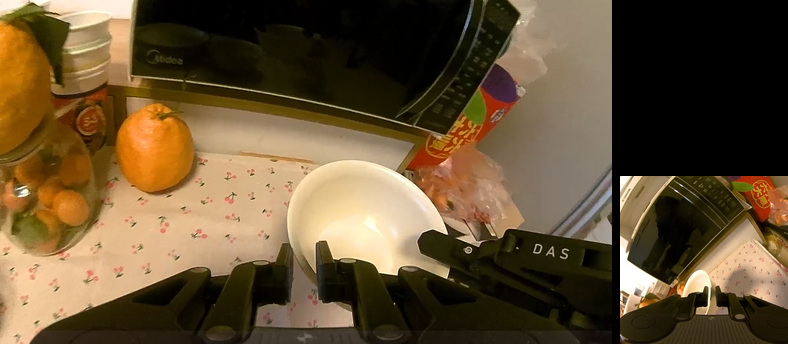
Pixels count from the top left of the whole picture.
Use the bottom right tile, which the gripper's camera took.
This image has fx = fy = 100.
The photo places the bowl located at (697, 284) at a depth of 0.19 m.
The distance from the red box located at (760, 198) to the bowl located at (697, 284) is 0.51 m.
Measured from the camera, the red box located at (760, 198) is 0.36 m away.
From the camera's viewpoint, the farther of the spot at (773, 219) and the spot at (641, 232) is the spot at (773, 219).
The spot at (752, 252) is at a depth of 0.31 m.
From where the picture was taken, the spot at (709, 242) is about 0.33 m away.
Out of the spot at (672, 278) and the spot at (780, 243), the one further from the camera is the spot at (780, 243).
Looking through the camera, the spot at (729, 221) is about 0.29 m away.
